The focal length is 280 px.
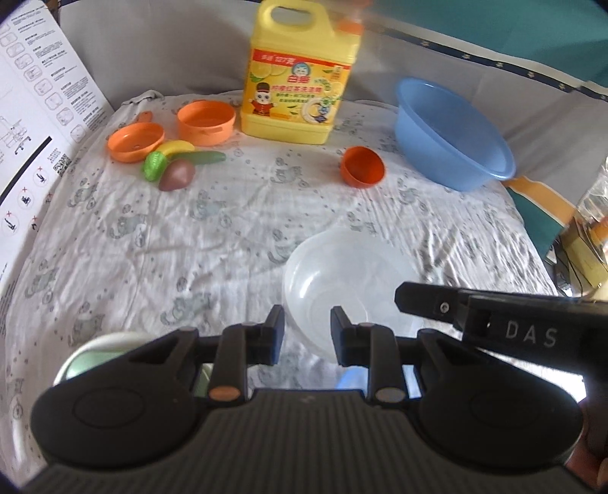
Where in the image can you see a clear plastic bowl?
(350, 281)

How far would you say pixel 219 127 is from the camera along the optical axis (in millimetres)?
365

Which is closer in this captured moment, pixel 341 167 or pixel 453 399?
pixel 453 399

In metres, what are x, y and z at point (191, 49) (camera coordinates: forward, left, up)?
(0.419, 0.223, 0.374)

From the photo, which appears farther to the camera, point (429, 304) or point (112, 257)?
point (112, 257)

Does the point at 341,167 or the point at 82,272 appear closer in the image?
the point at 82,272

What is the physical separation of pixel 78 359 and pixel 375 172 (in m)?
0.428

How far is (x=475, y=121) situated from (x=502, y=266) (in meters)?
0.335

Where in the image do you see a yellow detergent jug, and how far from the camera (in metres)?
(300, 84), 0.353 metres

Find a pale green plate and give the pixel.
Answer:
(99, 357)

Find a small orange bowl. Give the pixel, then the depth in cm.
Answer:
[363,167], 40.1 cm

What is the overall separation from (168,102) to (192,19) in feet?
0.570

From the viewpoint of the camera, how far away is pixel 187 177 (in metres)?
0.332

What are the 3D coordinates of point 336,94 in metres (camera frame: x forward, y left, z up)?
(0.374, -0.045, 0.220)

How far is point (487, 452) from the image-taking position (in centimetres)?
3.5

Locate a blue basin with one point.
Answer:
[452,133]

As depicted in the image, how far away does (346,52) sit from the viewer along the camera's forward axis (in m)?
0.320

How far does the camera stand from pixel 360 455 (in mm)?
42

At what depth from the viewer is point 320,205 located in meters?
0.361

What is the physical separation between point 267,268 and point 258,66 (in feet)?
0.901

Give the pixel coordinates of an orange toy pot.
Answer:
(205,122)

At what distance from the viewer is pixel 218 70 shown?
0.460 m

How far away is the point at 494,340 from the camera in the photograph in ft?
0.262
